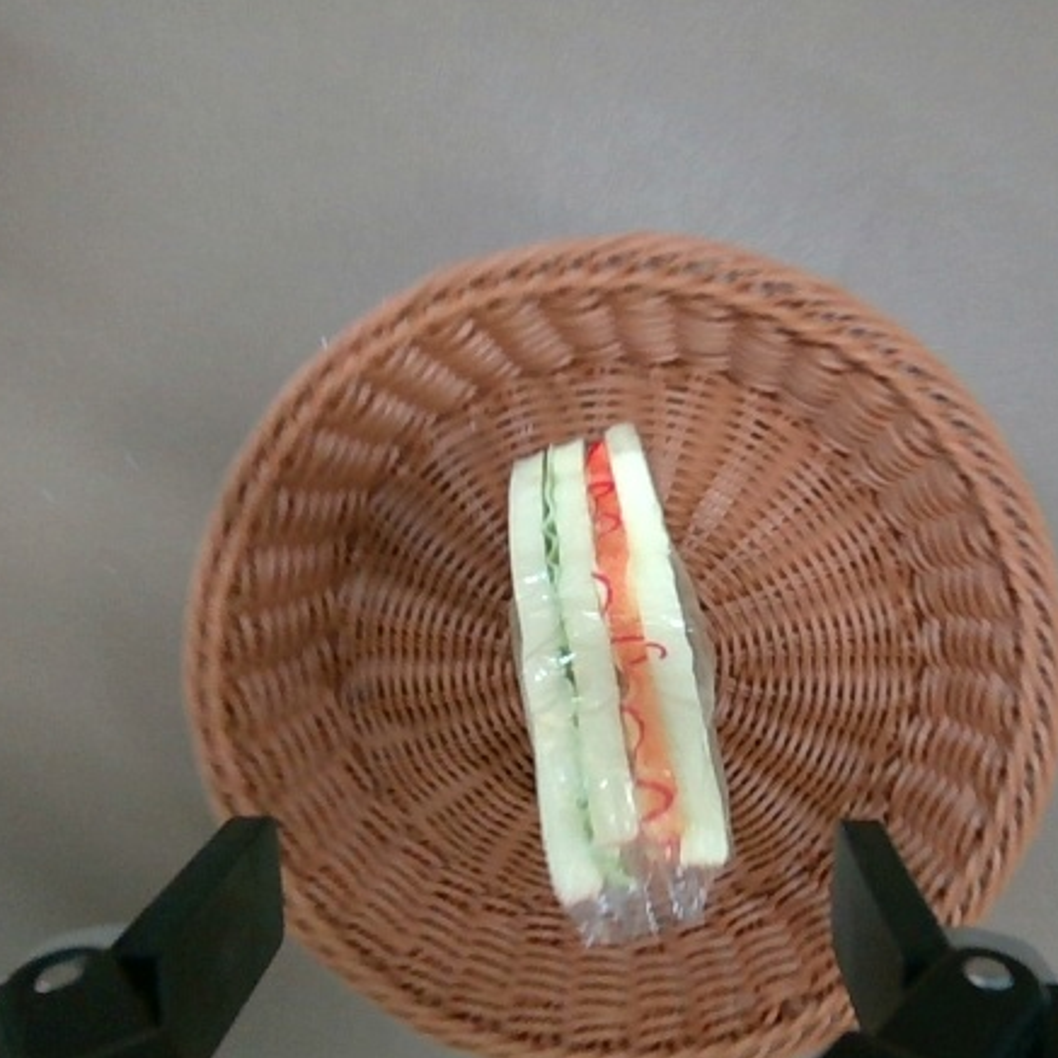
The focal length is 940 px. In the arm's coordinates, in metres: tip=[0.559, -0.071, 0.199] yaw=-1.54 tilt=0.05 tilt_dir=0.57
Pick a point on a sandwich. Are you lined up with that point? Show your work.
Sandwich: pixel (613, 693)
Spot straight below the gripper: (595, 685)
Error right in the picture ~ 0.005 m
Error up in the picture ~ -0.002 m
Picture right, in the arm's axes = (cos(yaw), sin(yaw)) = (cos(-1.54), sin(-1.54)) = (0.031, -1.000)
Picture up, in the arm's axes = (-sin(yaw), cos(yaw)) = (1.000, 0.031)
Move = error right * picture right + error up * picture up = 0.005 * (0.031, -1.000) + (-0.002) * (1.000, 0.031) = (-0.002, -0.005) m
Goal = tip + move = (0.559, -0.071) + (-0.002, -0.005) = (0.557, -0.076) m
Distance to move = sqrt((-0.002)**2 + (-0.005)**2) = 0.005 m
Lined up (within 0.02 m)? 0.005 < 0.02, so yes
